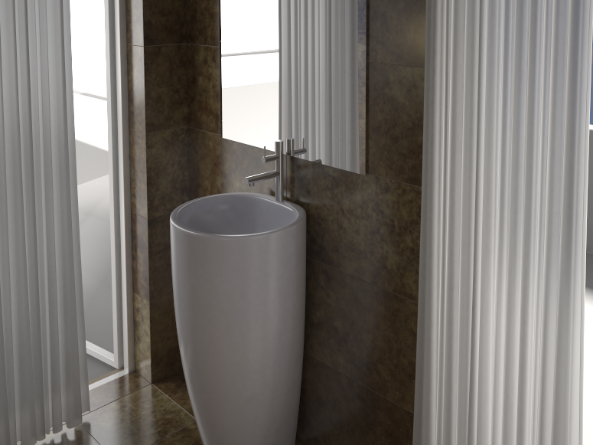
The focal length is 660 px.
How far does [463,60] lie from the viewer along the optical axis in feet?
5.73

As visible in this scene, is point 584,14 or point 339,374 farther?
point 339,374

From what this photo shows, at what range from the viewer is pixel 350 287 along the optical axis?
2.32 metres

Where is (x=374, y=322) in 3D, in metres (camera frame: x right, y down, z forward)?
(0.25, 0.31, 2.28)

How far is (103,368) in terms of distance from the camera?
3237 mm

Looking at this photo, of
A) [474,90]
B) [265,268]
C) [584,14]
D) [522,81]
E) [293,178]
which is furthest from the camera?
[293,178]

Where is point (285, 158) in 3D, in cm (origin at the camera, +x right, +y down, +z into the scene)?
(-4, -22, 241)

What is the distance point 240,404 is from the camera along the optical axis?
2333mm

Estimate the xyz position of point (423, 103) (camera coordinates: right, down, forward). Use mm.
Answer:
(371, -336, 1904)

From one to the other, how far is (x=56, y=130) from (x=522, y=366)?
5.63ft

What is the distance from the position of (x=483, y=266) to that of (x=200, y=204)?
3.47 ft

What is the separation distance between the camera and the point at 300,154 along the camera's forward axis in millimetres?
2338

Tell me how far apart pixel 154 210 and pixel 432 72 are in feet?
4.82

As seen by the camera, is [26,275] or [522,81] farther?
[26,275]

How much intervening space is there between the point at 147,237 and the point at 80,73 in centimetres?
78

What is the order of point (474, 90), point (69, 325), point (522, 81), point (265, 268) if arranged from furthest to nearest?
point (69, 325) > point (265, 268) > point (474, 90) > point (522, 81)

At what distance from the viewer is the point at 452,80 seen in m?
1.76

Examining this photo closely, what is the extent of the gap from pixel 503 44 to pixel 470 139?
272 mm

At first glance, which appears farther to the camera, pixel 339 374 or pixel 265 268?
pixel 339 374

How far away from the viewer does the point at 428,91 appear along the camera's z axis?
1.83m

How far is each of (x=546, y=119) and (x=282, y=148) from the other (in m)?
1.00

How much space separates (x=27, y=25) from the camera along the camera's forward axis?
2225mm

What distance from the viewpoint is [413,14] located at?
184cm
